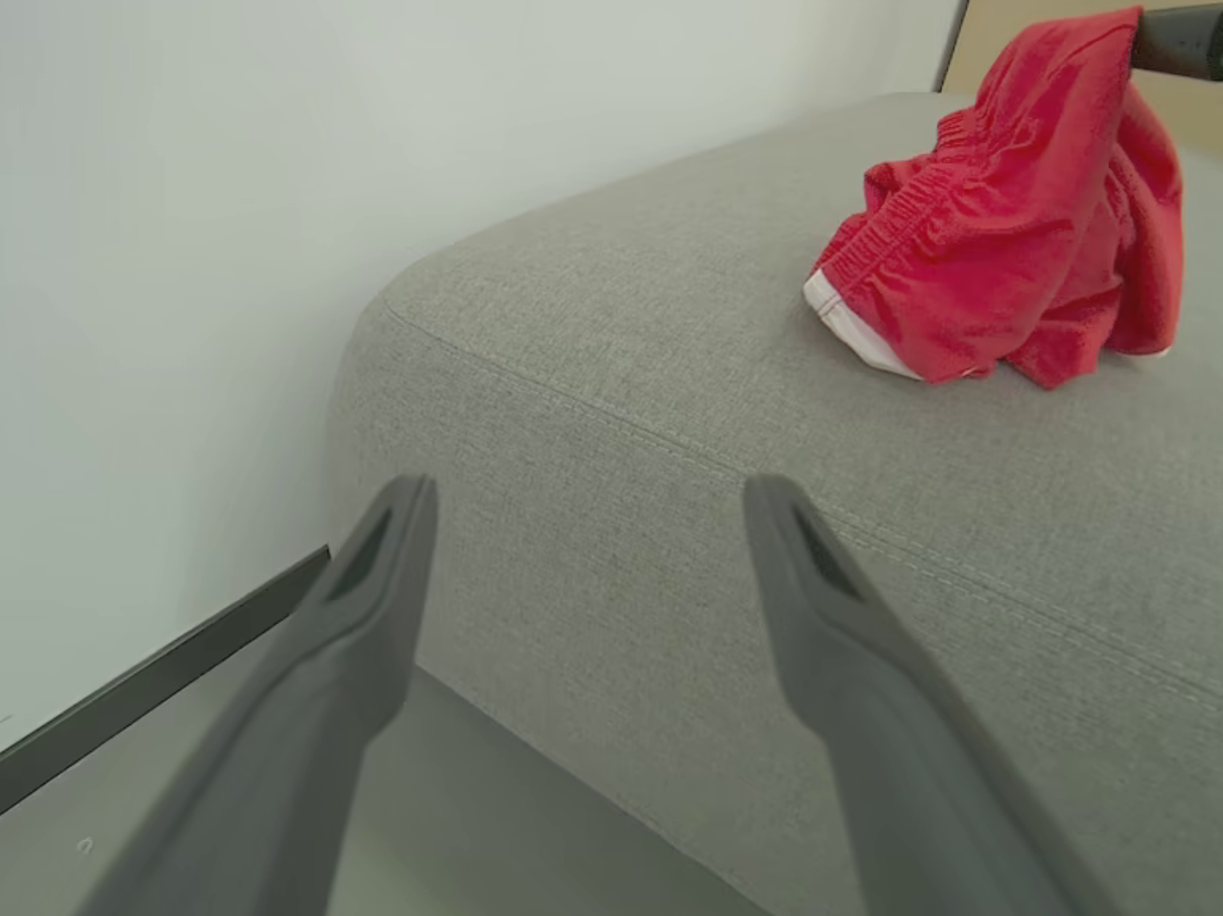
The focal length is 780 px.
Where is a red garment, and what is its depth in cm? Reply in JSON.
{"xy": [1022, 221], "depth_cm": 29.0}
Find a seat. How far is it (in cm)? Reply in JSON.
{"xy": [1022, 569], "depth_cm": 27.8}
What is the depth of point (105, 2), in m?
0.358
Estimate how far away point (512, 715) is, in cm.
41.3
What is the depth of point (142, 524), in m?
0.492
